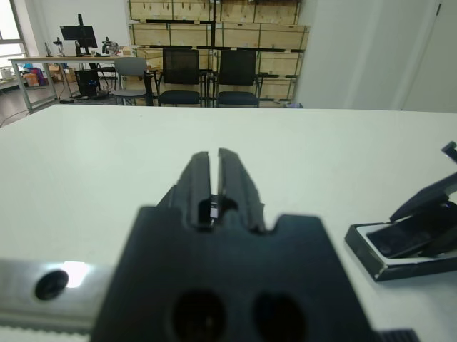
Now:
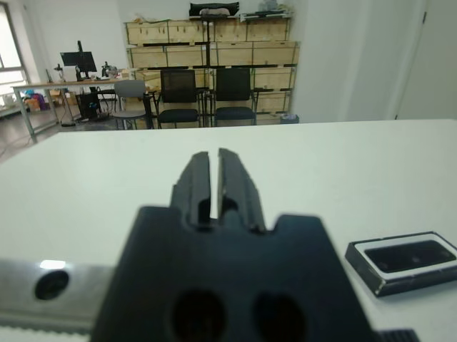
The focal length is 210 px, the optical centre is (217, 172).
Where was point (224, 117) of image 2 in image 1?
[227, 101]
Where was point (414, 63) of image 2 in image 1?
[424, 55]
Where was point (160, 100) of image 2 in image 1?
[161, 80]
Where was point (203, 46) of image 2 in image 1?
[209, 25]
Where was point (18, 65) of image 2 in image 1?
[17, 37]
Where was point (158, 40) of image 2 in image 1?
[162, 17]
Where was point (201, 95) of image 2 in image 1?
[204, 77]
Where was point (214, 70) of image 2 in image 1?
[219, 51]
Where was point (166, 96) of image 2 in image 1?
[167, 76]
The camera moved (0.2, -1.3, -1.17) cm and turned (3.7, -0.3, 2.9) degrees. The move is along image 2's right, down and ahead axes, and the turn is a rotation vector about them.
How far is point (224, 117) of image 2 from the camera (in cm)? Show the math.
In image 1: (227, 101)
Lens distortion: small
Without the rotation = (227, 101) rotated by (-3.7, 0.3, -2.9) degrees = (225, 115)
Shift in y = 115 - 117 = -2 px, too small to triangulate
Depth ≈ 271.7 cm
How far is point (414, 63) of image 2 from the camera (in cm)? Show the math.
In image 1: (424, 55)
Lens distortion: too large to triangulate
Depth ≈ 199.2 cm
